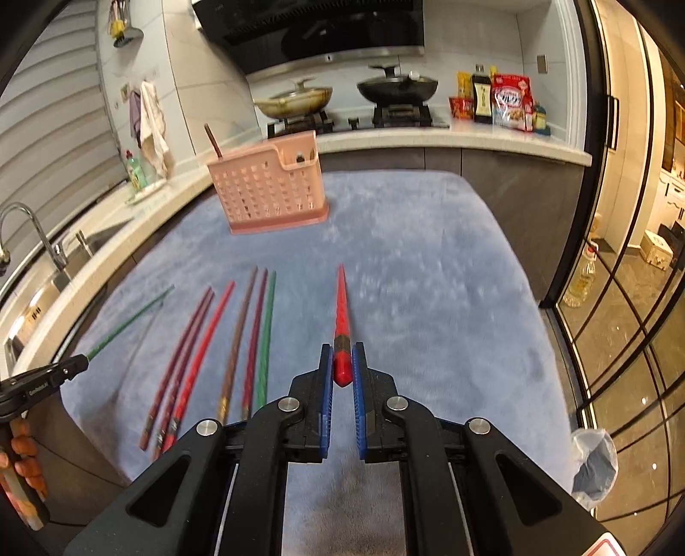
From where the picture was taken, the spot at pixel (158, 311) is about 32.3 centimeters away.
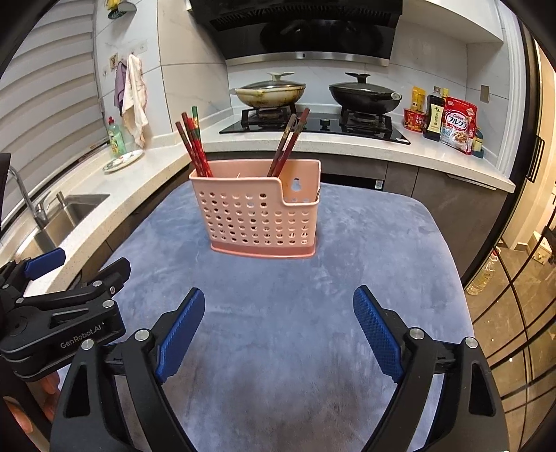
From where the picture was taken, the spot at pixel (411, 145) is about 64.5 centimeters away.
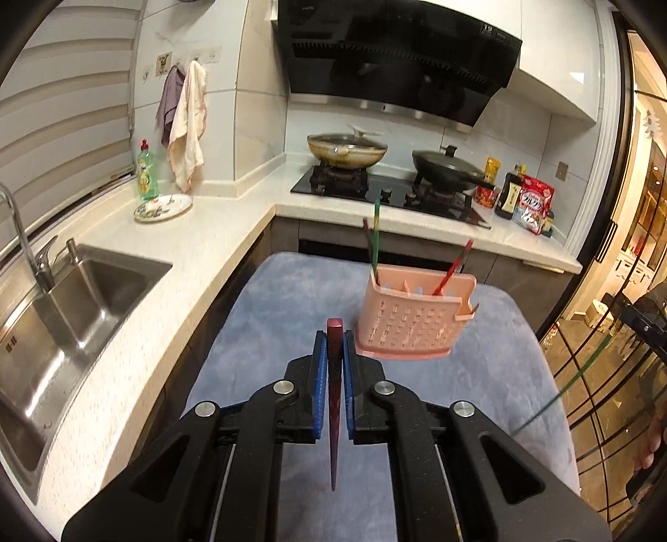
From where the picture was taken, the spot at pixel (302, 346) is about 42.1 centimeters away.
